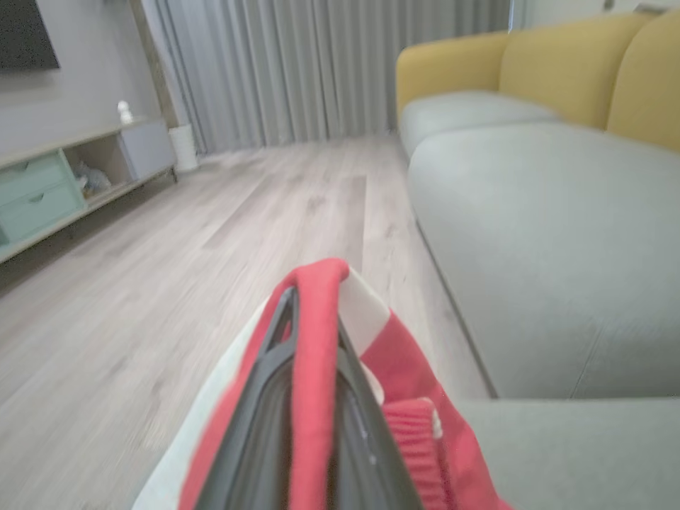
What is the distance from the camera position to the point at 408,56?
2.482 m

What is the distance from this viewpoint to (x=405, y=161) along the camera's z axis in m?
2.417

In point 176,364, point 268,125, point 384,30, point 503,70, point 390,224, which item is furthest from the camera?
point 268,125

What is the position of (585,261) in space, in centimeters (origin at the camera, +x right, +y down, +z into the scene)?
(33.7, 0.9, 50.4)

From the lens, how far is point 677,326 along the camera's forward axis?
0.406 meters

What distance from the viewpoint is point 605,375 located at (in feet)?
1.387

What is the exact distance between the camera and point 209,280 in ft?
4.159

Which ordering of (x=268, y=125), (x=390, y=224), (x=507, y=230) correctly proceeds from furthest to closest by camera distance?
1. (x=268, y=125)
2. (x=390, y=224)
3. (x=507, y=230)

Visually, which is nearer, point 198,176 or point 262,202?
point 262,202

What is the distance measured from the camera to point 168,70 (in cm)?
321.1

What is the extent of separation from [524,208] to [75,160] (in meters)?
2.516

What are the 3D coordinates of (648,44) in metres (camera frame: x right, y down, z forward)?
(0.935, -0.640, 1.110)

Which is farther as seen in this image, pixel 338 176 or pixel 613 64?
pixel 338 176

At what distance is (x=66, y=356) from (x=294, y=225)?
1.030 metres

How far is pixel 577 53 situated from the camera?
4.792 ft

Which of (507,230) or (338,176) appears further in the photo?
(338,176)

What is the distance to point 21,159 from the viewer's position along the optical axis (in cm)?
138.0

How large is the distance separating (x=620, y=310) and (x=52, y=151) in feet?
7.051

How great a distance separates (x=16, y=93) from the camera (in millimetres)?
1708

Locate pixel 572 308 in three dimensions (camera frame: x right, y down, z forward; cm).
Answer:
(29.2, 6.8, 45.7)

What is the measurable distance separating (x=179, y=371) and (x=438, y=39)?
332.4 cm

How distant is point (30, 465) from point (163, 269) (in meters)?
0.841

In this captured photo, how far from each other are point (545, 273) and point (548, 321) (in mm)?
74
